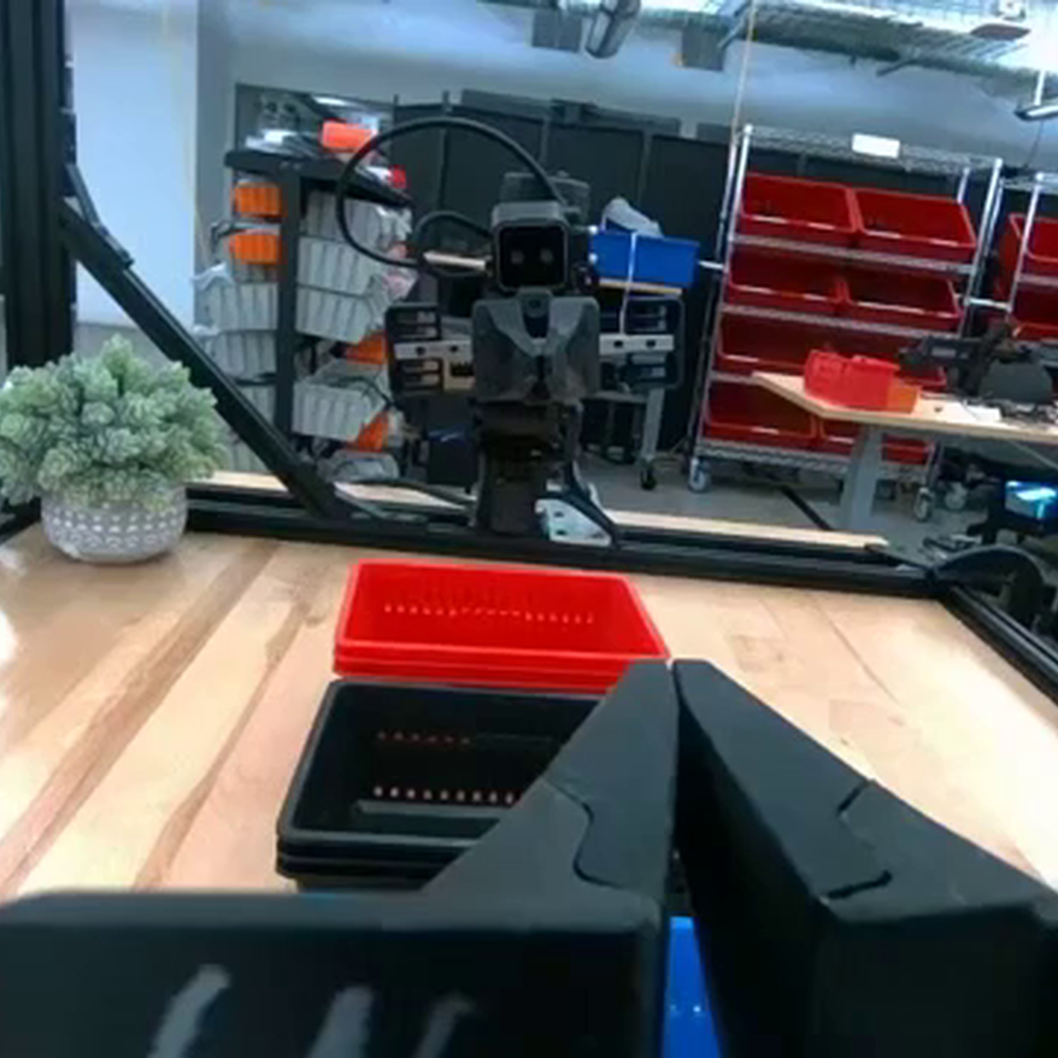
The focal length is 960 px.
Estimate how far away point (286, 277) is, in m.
2.534
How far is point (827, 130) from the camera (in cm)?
471.0
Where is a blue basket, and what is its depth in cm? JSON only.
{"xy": [665, 254], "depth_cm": 424.4}
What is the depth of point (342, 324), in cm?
263.1
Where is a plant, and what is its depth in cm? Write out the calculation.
Pixel: (104, 430)
Endpoints: (72, 356), (119, 502)
Size in the image = sqrt((119 - 72)**2 + (502 - 356)**2) = 153 px
Physical size ~ 9.8 cm
Distance = focal length * physical size / size in the image = 960 * 9.8 / 153 = 61.5 cm
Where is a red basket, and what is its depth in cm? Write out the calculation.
Pixel: (800, 210)
Endpoints: (740, 203), (857, 216)
Size in the image = sqrt((857 - 740)**2 + (216 - 203)**2) = 118 px
Physical size ~ 53.7 cm
Distance = focal length * physical size / size in the image = 960 * 53.7 / 118 = 436.9 cm
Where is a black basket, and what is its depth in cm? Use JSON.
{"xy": [424, 753], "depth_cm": 39.7}
